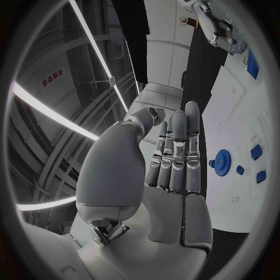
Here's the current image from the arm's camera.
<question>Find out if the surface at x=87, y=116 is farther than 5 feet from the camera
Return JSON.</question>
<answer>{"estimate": true}</answer>
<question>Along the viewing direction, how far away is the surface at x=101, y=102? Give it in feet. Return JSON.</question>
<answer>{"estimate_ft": 7}</answer>
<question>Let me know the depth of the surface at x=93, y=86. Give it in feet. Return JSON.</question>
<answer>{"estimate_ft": 7}</answer>
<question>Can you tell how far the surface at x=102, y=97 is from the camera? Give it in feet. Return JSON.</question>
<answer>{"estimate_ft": 7}</answer>
